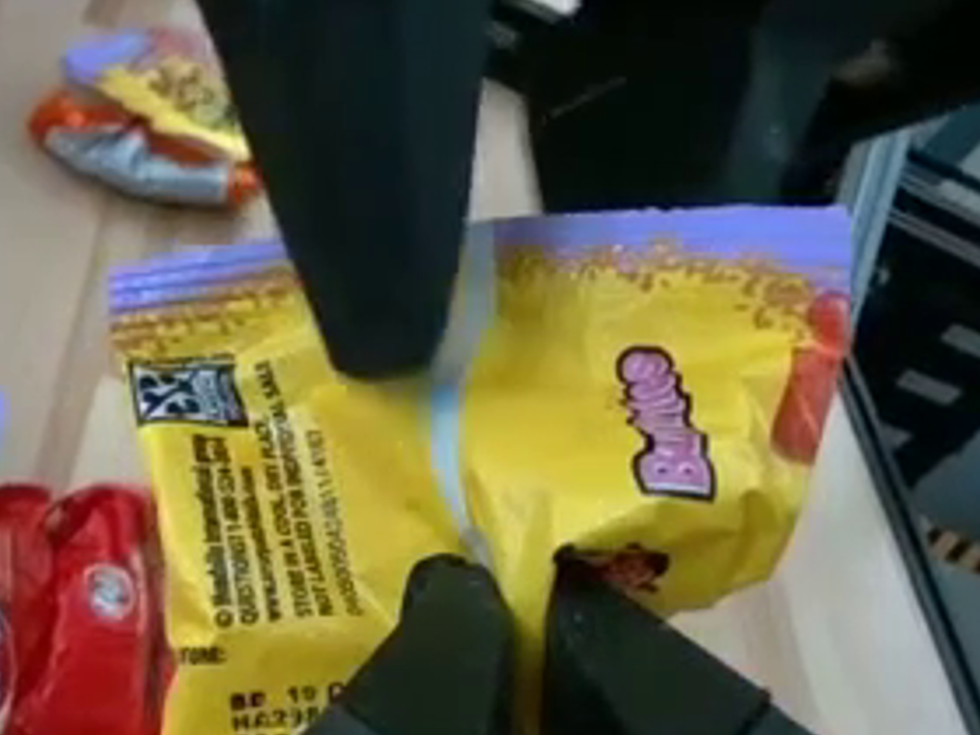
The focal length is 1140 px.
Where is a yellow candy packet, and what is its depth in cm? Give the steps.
Pixel: (607, 446)
Edges: (165, 541), (807, 484)
Size in pixels = sqrt((807 - 165)^2 + (541 - 484)^2) = 645 px
True size: about 6.3 cm
Depth = focal length * true size / size in pixels = 1140 * 6.3 / 645 = 11.1 cm
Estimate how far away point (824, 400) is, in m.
0.11
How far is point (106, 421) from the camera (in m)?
0.32
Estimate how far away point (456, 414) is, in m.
0.11
